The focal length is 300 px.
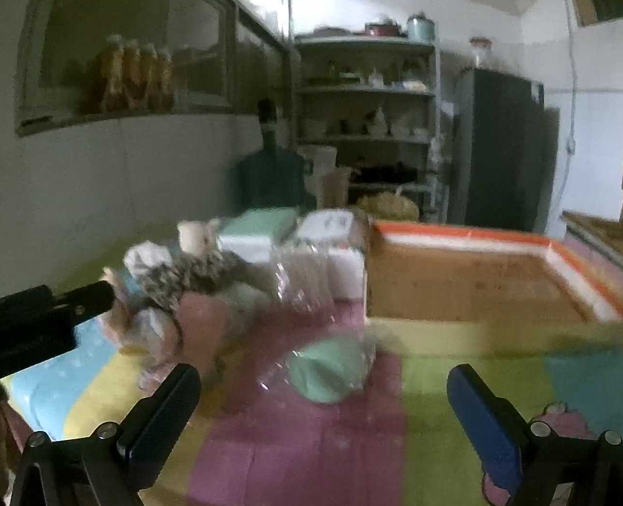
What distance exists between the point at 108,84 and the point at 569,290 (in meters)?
0.843

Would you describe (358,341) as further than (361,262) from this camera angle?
No

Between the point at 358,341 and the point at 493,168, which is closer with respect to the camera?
the point at 358,341

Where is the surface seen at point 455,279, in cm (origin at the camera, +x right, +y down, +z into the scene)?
(16.6, 2.8, 31.3)

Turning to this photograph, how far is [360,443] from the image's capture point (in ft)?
0.476

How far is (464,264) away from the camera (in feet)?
1.132

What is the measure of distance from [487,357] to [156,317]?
275 millimetres

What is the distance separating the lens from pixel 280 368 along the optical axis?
0.210 meters

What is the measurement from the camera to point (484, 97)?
1.444 metres

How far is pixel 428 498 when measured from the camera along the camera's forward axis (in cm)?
10.6

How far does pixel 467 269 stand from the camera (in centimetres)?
33.3

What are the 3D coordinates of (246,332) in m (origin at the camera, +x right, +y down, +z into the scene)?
(-0.057, 0.068, 0.246)

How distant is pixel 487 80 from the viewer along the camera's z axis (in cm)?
138.5

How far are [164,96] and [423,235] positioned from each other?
2.259 ft

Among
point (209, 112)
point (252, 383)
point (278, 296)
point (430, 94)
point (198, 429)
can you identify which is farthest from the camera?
point (430, 94)

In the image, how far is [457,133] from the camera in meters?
1.864

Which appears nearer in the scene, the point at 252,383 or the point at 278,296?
the point at 252,383

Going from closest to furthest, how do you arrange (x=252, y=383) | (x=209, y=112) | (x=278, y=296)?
(x=252, y=383)
(x=278, y=296)
(x=209, y=112)

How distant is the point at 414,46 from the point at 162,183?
193.8 cm

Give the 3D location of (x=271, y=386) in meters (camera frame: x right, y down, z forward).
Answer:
(-0.029, 0.094, 0.194)

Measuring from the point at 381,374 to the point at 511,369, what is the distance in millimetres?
107

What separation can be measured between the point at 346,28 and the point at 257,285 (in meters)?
2.381

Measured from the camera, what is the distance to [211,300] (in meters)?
0.215
